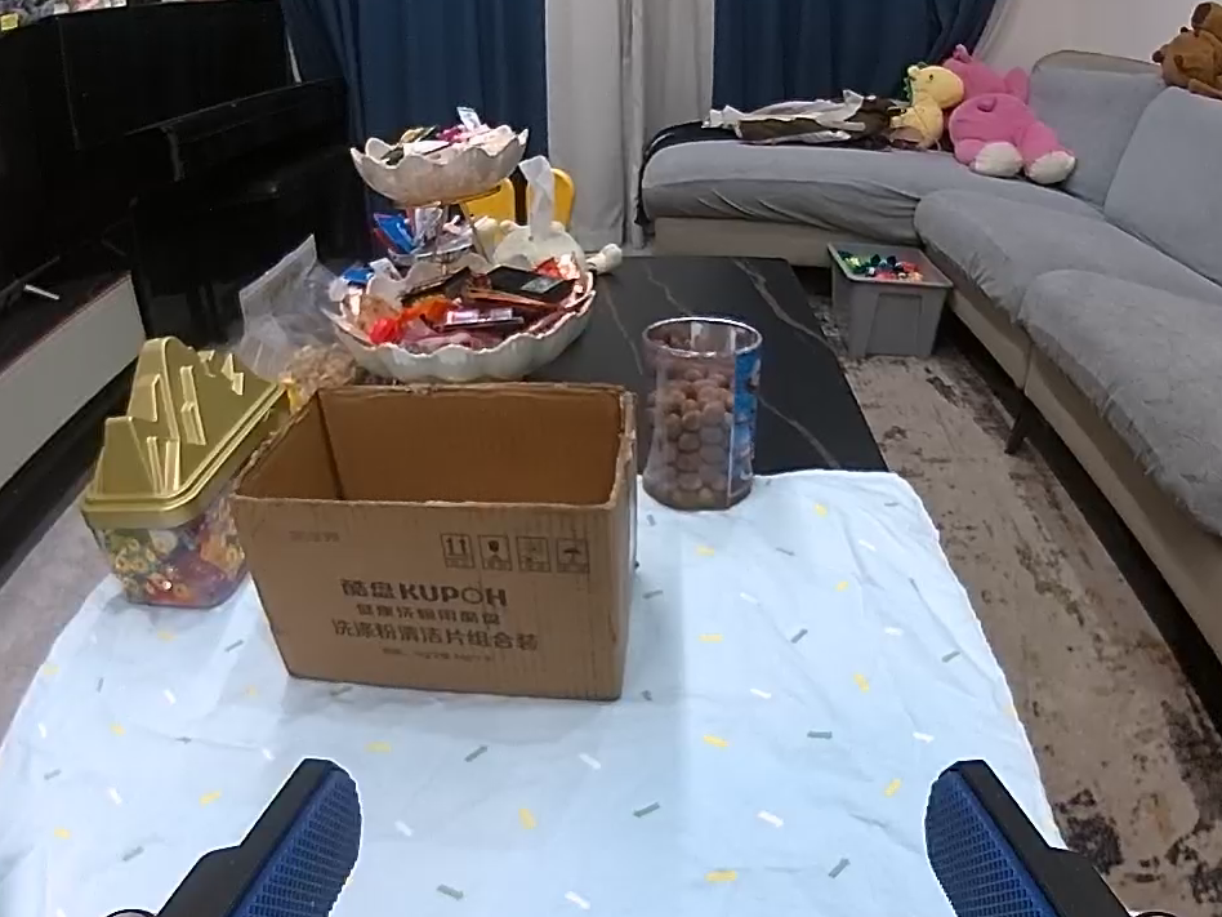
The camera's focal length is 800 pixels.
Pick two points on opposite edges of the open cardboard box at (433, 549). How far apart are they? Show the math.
True span: about 20.8 cm
Opposite edges: (428, 690), (440, 387)
Span in pixels = sqrt((440 - 428)^2 + (690 - 387)^2) = 303 px
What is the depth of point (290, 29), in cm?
232.7
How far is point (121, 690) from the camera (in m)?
0.497
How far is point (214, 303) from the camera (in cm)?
210.6
